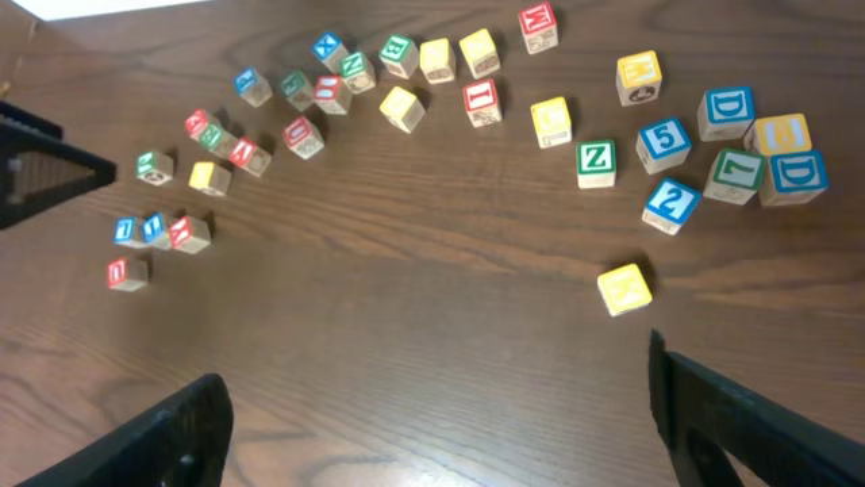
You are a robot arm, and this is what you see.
- Can you tell me the distance from the gripper's fingers to the block at pixel (673,200) in m? Round it. Number only.
= 0.31
- Given the gripper's current pointing direction, how far ahead of the fingertips is the plain yellow cube at pixel (626,292) in m? Round it. Number only.
= 0.21
- How far is the plain yellow cube at pixel (626,292) laterally from where the fingertips are in m? Round it. Number only. Positive means right.
= 0.15
